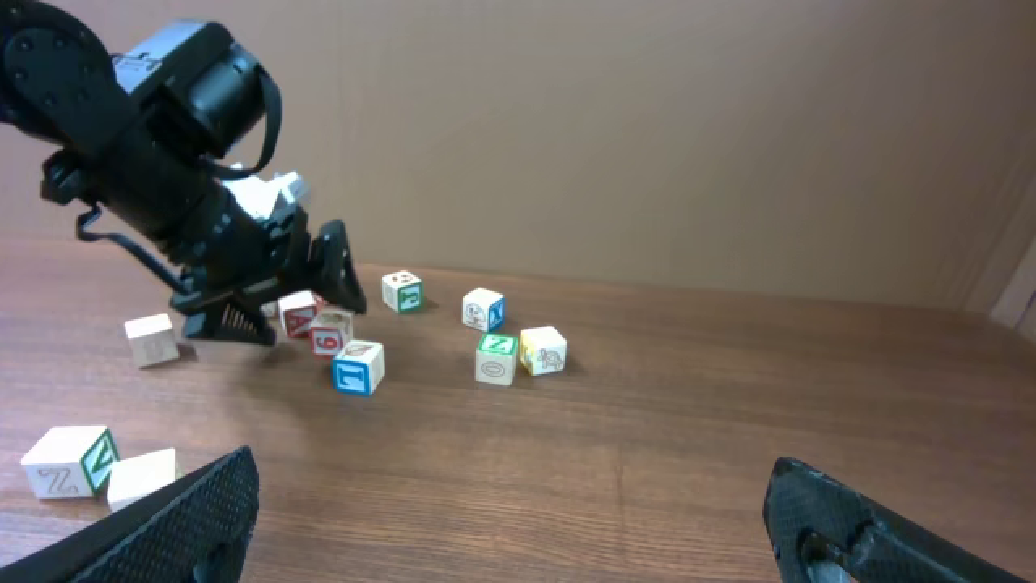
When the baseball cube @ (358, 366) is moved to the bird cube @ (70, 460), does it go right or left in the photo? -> Left
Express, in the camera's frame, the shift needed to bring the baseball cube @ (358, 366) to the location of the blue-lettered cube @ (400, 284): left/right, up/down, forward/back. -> Right by 0 centimeters, then up by 6 centimeters, then forward by 13 centimeters
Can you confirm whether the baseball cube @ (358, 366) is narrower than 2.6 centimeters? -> No
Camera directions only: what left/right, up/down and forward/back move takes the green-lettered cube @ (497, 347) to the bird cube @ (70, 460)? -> Left by 24 centimeters, then down by 5 centimeters, then back by 14 centimeters
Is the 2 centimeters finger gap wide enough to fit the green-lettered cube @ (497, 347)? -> No
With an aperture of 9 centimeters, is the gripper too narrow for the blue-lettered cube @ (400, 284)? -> No
